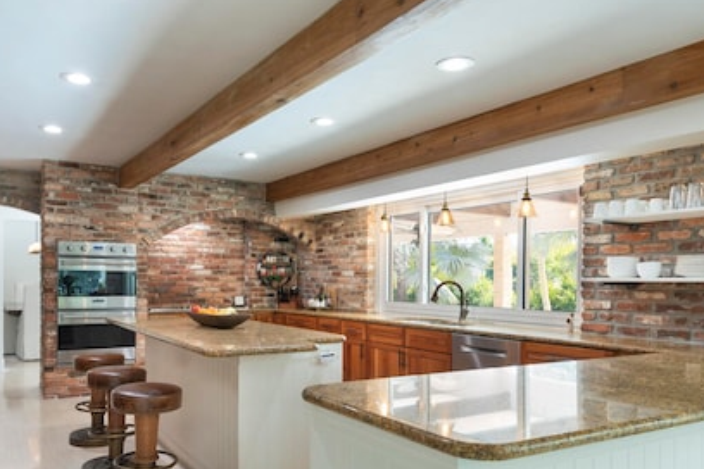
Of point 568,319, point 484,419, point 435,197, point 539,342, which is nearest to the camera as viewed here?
point 484,419

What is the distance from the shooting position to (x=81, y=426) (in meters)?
4.63

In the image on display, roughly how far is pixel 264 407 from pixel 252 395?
103 mm

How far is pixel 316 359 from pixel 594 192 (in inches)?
89.1

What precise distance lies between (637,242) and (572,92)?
1.09 m

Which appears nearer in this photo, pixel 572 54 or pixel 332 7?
pixel 332 7

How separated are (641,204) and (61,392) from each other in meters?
5.44

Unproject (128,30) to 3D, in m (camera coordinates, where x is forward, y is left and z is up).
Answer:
(2.81, 1.07, 0.97)

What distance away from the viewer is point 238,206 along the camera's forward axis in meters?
6.91

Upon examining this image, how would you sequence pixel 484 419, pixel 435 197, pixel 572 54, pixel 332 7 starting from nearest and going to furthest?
pixel 484 419
pixel 332 7
pixel 572 54
pixel 435 197

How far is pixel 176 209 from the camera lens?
6.54m

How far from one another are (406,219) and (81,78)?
3739 mm

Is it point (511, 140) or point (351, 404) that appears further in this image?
point (511, 140)

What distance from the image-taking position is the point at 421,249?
617cm

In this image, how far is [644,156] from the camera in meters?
3.88

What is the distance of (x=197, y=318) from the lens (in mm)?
3974

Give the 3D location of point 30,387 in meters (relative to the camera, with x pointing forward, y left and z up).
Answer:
(6.34, 3.65, -1.73)

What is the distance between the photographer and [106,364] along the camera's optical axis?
170 inches

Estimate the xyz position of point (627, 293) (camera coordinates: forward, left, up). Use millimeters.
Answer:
(3974, -1800, -399)

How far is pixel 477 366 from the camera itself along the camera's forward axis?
167 inches

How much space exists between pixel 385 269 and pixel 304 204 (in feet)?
3.81

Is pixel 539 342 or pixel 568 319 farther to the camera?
pixel 568 319

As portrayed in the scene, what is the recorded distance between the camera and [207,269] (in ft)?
24.2
